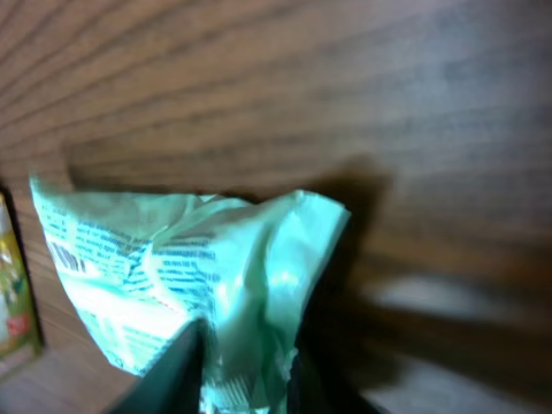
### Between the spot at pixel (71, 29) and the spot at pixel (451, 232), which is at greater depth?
the spot at pixel (71, 29)

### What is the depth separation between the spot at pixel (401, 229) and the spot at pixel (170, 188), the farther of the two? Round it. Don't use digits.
four centimetres

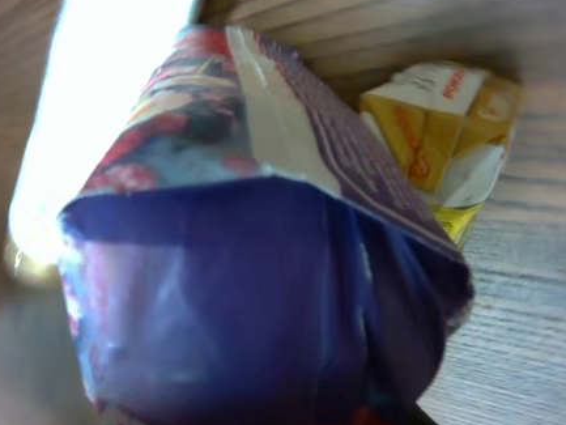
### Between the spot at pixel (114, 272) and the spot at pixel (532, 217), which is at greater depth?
the spot at pixel (532, 217)

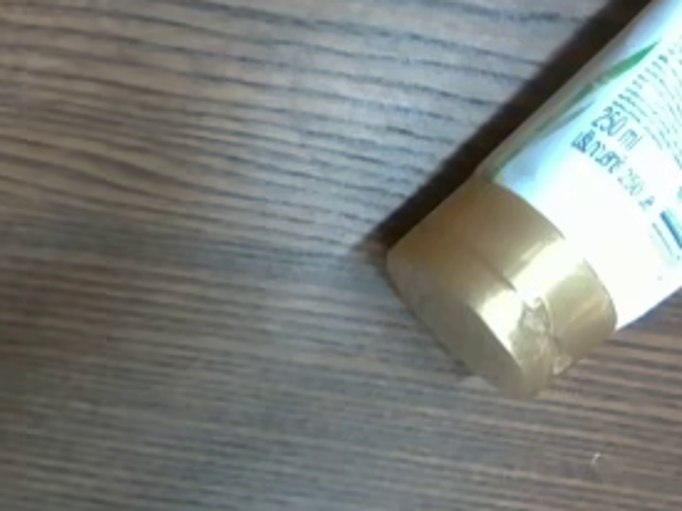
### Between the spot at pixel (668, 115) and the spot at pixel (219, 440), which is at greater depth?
the spot at pixel (219, 440)

